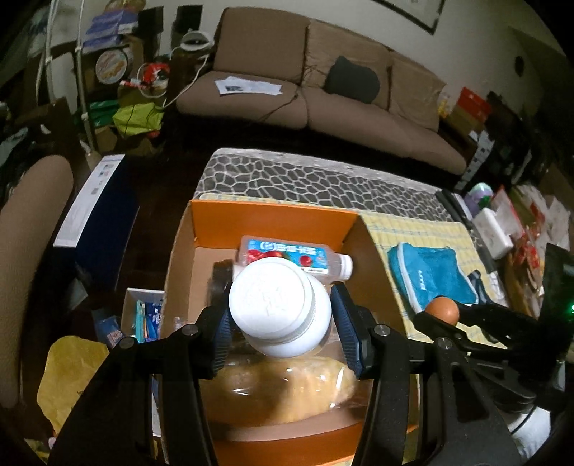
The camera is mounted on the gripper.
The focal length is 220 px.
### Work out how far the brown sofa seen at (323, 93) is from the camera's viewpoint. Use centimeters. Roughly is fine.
108 centimeters

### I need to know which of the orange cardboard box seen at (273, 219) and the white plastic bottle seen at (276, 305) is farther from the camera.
the orange cardboard box

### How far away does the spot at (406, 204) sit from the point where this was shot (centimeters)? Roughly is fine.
54 centimeters

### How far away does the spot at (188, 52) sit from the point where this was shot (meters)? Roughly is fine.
0.74 meters

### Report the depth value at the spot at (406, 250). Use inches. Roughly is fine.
15 inches

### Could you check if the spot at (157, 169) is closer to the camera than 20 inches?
no

